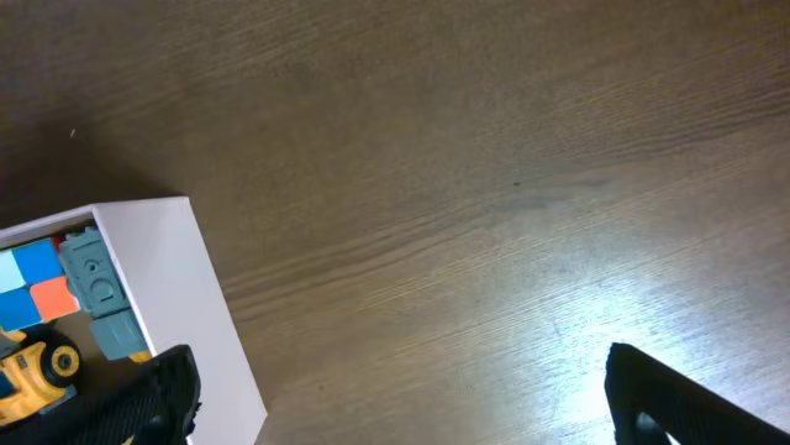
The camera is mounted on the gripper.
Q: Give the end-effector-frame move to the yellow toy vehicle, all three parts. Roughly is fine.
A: left: 24 cm / down: 13 cm / forward: 13 cm
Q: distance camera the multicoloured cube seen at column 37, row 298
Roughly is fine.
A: 25 cm
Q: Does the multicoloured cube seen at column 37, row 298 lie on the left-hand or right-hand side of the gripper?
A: left
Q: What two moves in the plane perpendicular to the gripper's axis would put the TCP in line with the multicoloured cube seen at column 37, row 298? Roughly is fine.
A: left: 23 cm / down: 8 cm
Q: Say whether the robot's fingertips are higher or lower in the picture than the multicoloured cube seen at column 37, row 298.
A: lower
